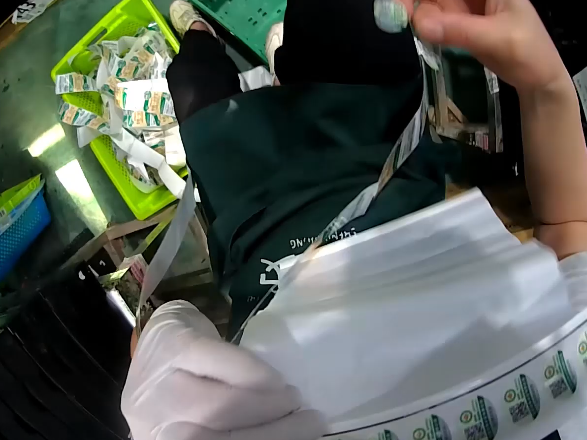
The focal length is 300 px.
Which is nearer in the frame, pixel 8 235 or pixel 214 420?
pixel 214 420

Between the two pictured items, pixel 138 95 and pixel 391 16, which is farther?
pixel 138 95

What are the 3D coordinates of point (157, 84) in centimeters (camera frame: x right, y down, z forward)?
(-35.5, -36.8, 69.4)

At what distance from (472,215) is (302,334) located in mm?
185

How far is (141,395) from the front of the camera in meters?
0.097

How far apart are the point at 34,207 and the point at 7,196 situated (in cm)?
28.1

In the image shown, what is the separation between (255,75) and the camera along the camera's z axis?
73.5 centimetres

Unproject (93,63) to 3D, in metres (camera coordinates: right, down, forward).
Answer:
(-0.632, -0.517, 0.728)

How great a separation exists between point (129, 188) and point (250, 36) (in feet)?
2.015

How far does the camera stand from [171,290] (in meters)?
1.047

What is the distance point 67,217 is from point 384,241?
1315mm

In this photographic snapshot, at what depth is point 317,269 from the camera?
0.890 feet

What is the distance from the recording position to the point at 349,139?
360mm

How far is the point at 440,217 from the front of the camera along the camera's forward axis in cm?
24.7

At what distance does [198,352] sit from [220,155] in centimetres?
40.8

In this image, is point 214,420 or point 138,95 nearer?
point 214,420

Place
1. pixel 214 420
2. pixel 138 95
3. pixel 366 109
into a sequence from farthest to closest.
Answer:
pixel 138 95
pixel 366 109
pixel 214 420

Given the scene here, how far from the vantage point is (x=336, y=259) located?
271 mm

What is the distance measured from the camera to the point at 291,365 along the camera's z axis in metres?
0.144

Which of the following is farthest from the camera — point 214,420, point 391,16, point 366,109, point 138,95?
point 138,95

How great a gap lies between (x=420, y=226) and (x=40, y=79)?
1.321 meters

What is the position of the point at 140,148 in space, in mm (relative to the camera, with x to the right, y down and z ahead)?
(-451, -214, 800)

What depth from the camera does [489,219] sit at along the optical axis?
228 millimetres
